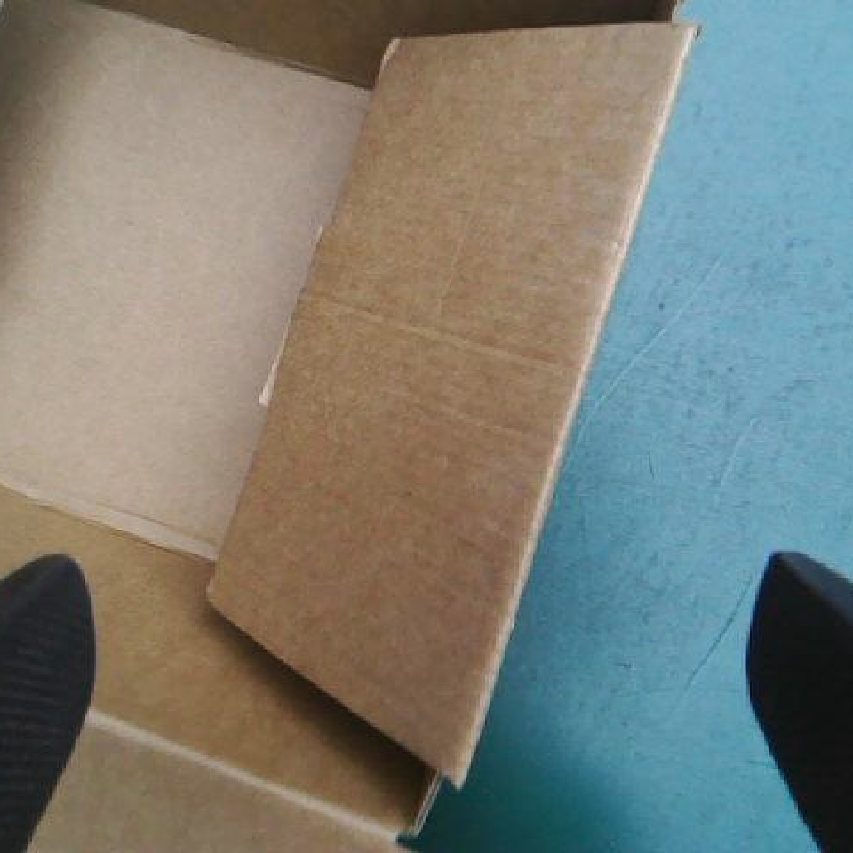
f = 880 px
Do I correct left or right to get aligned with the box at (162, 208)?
Left

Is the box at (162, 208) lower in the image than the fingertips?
No

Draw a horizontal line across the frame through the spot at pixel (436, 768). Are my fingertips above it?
Yes

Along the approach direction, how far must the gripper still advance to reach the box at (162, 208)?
22.1cm

